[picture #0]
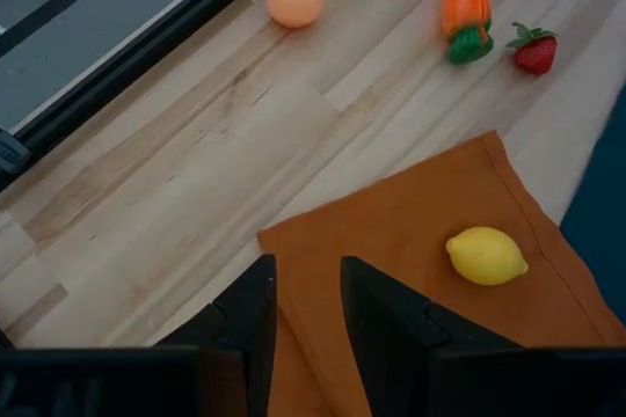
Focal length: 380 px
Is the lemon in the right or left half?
right
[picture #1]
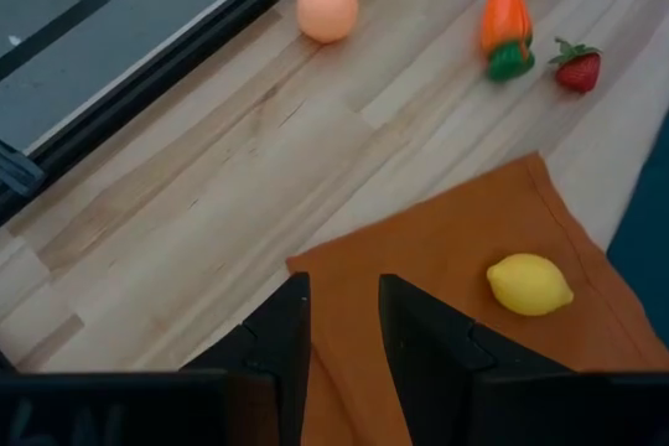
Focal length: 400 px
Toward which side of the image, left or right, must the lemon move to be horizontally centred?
left
